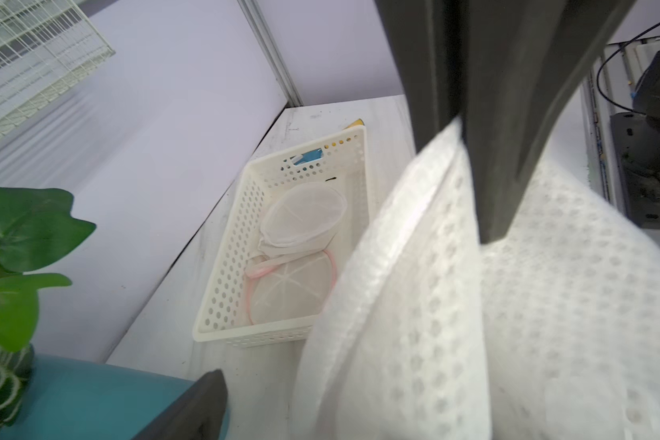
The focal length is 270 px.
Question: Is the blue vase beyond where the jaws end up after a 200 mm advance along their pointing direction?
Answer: No.

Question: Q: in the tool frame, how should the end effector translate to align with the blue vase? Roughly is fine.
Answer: Jog 215 mm left and 130 mm down.

